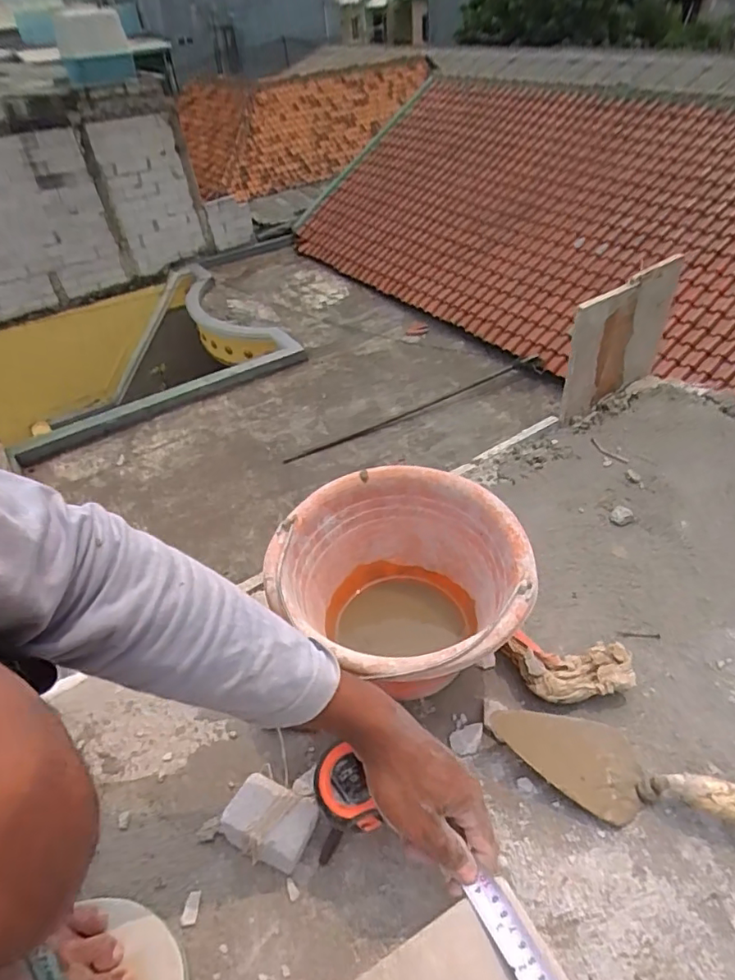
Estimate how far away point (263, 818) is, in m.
0.484
